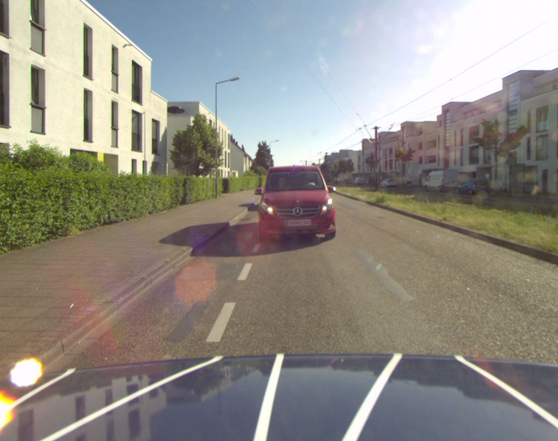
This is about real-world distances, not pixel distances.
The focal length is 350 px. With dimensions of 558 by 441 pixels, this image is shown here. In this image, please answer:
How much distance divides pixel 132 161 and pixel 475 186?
98.7ft

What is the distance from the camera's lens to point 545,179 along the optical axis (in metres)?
33.9

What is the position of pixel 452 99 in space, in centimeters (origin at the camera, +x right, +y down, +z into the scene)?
(2642, -1851, 5094)

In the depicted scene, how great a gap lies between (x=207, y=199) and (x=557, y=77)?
36609mm

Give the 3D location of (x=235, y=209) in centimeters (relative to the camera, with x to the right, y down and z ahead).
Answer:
(-216, -59, 1712)

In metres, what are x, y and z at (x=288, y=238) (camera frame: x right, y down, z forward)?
(0.27, 0.43, 9.29)

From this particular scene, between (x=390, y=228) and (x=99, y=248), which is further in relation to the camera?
(x=390, y=228)

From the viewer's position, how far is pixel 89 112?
1527 centimetres

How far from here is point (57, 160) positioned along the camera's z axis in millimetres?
9315

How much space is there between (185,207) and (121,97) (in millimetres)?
6917

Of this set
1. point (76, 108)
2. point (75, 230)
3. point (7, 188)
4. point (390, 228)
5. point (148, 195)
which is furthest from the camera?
point (76, 108)

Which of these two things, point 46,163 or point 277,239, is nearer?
point 277,239

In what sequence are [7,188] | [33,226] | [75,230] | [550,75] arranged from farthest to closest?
[550,75]
[75,230]
[33,226]
[7,188]

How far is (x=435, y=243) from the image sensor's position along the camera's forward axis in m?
7.98

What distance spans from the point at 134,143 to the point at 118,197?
10.8 meters

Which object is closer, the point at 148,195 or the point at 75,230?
the point at 75,230

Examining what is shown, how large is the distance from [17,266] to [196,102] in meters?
30.6

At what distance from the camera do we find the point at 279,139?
65.1 metres

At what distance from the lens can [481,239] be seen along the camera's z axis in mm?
8153

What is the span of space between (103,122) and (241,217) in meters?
8.36

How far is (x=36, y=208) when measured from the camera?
23.9 feet

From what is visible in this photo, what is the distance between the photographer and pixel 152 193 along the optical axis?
43.7ft

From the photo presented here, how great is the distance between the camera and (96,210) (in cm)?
961
